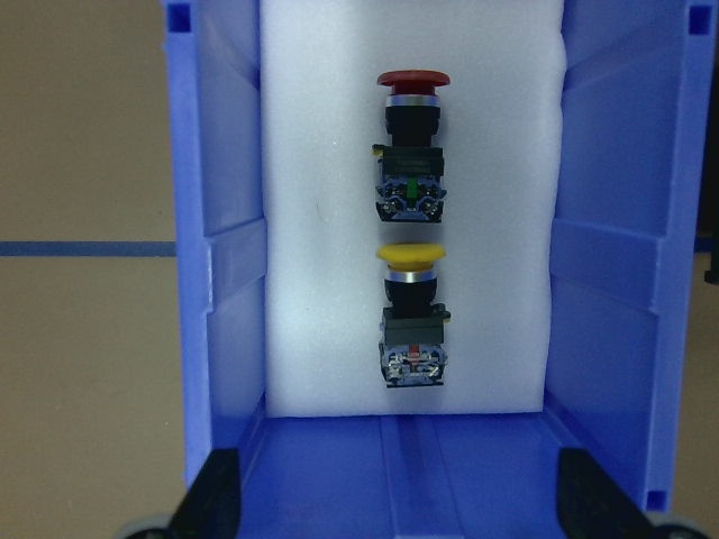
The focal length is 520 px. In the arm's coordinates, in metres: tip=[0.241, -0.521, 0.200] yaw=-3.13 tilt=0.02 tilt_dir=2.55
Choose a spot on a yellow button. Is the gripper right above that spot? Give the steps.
Yellow button: pixel (406, 257)
Going straight down, the gripper lands at: (382, 345)
Error right in the picture ≈ 0.014 m
Error up in the picture ≈ 0.049 m
Picture right, in the arm's axes = (cos(yaw), sin(yaw)) = (cos(-3.13), sin(-3.13)) = (-1.000, -0.012)
Picture up, in the arm's axes = (-sin(yaw), cos(yaw)) = (0.012, -1.000)
Move = error right × picture right + error up × picture up = 0.014 × (-1.000, -0.012) + 0.049 × (0.012, -1.000) = (-0.013, -0.049) m
Goal = tip + move = (0.241, -0.521) + (-0.013, -0.049) = (0.228, -0.570) m
Distance to move = √((-0.013)² + (-0.049)²) = 0.051 m
Lined up (within 0.02 m)? 0.051 ≥ 0.02, so no
